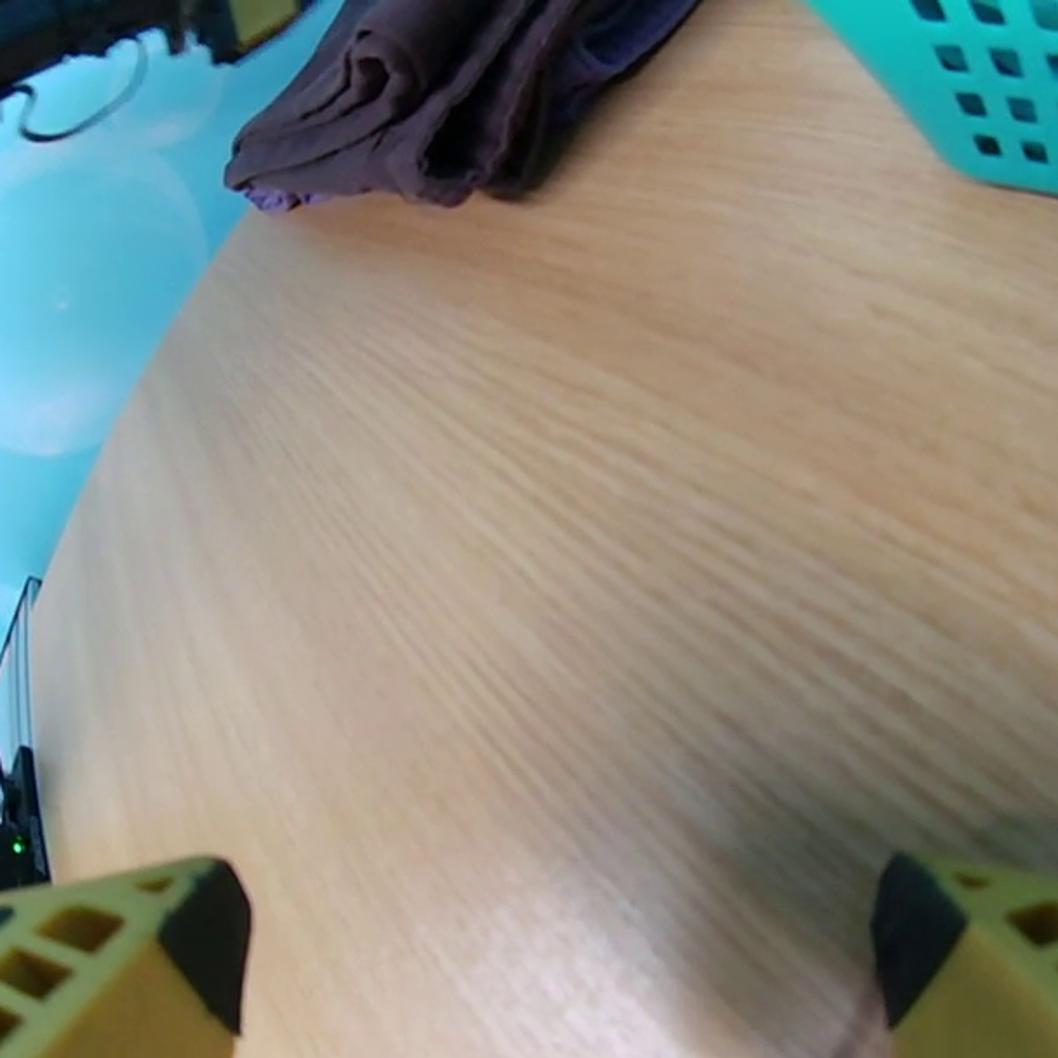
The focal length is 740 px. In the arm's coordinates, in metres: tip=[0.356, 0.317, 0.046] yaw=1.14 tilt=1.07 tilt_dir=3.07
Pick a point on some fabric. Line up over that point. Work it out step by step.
Fabric: pixel (432, 101)
Where the gripper would land: (695, 904)
Error right in the image: about -0.042 m
Error up in the image: about 0.227 m
Image right, in the arm's axes = (cos(yaw), sin(yaw)) = (cos(1.14), sin(1.14)) = (0.418, 0.909)
Image up, in the arm's axes = (-sin(yaw), cos(yaw)) = (-0.909, 0.418)
Move = error right * image right + error up * image up = -0.042 * (0.418, 0.909) + 0.227 * (-0.909, 0.418) = (-0.224, 0.057) m
Target = tip + move = (0.356, 0.317) + (-0.224, 0.057) = (0.132, 0.374) m
Length of the move = sqrt((-0.224)^2 + 0.057^2) = 0.231 m
Lined up before the move (within 0.02 m)? 0.231 >= 0.02, so no
